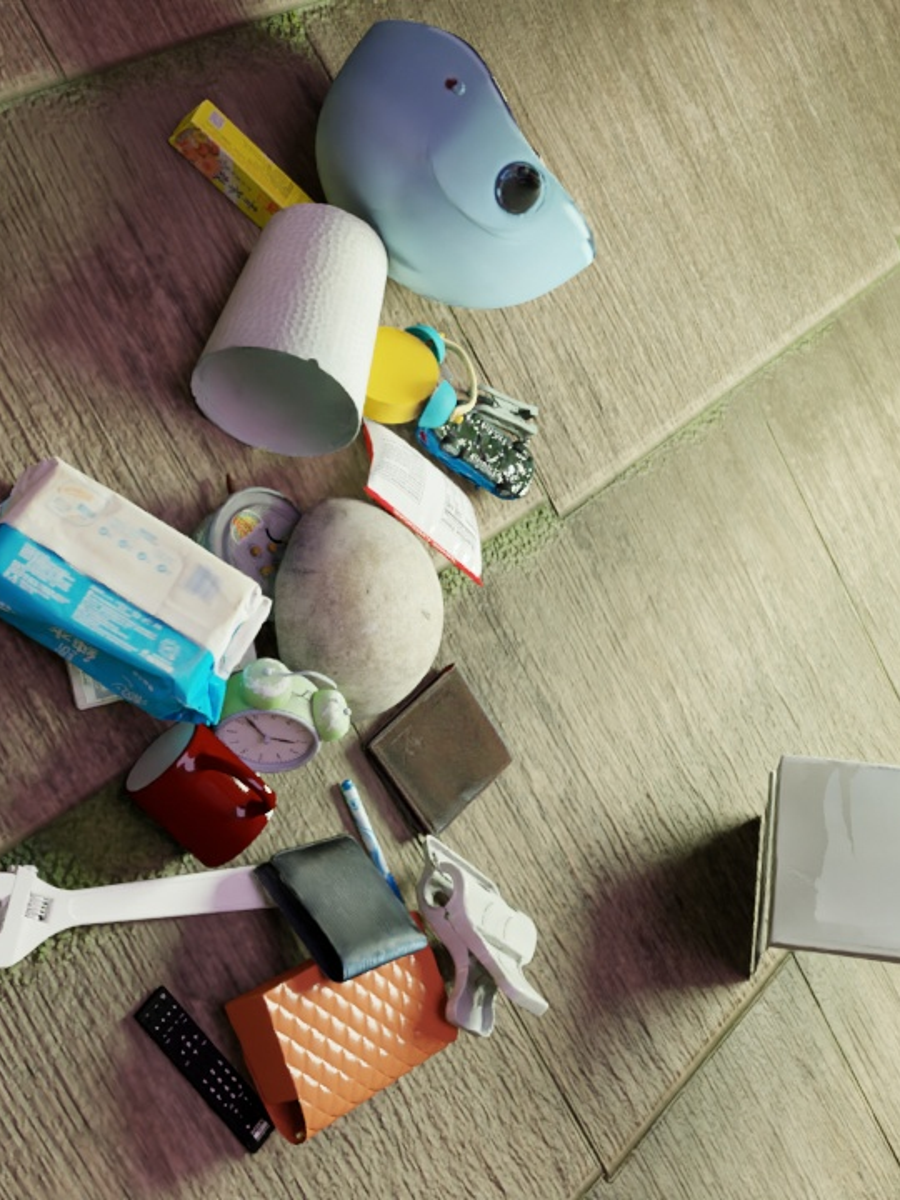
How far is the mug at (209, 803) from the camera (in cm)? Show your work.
Endpoints: (150, 743), (252, 842)
True span ≈ 10.1 cm
Span in pixels = √((252 - 150)² + (842 - 743)²) = 142 px
Focal length ≈ 1530 px
Depth = focal length · true span / span in pixels = 1530 · 10.1 / 142 = 108.8 cm
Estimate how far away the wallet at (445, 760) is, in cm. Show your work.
Endpoints: (392, 793), (484, 710)
True span ≈ 10.3 cm
Span in pixels = √((484 - 392)² + (793 - 710)²) = 124 px
Depth = focal length · true span / span in pixels = 1530 · 10.3 / 124 = 127.1 cm
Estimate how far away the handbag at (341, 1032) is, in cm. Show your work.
Endpoints: (251, 1078), (444, 983)
True span ≈ 16.0 cm
Span in pixels = √((444 - 251)² + (1078 - 983)²) = 215 px
Depth = focal length · true span / span in pixels = 1530 · 16.0 / 215 = 113.9 cm
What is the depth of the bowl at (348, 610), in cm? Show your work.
Endpoints: (358, 500), (358, 724)
True span ≈ 17.3 cm
Span in pixels = 724 - 500 = 224 px
Depth = focal length · true span / span in pixels = 1530 · 17.3 / 224 = 118.2 cm
